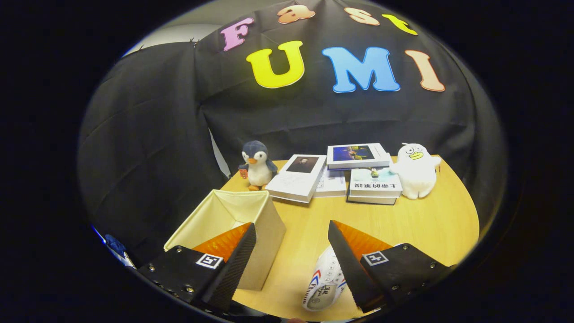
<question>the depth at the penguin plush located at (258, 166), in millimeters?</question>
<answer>Approx. 568 mm</answer>
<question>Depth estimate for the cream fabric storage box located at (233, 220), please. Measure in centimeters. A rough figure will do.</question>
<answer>Approx. 43 cm</answer>
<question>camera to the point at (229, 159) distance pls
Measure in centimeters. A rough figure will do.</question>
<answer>Approx. 109 cm</answer>
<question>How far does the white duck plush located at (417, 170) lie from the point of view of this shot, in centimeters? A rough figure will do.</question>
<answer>Approx. 33 cm</answer>
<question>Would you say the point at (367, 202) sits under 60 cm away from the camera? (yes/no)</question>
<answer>Yes</answer>
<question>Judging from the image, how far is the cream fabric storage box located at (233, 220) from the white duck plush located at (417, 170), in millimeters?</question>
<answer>Approx. 617 mm</answer>
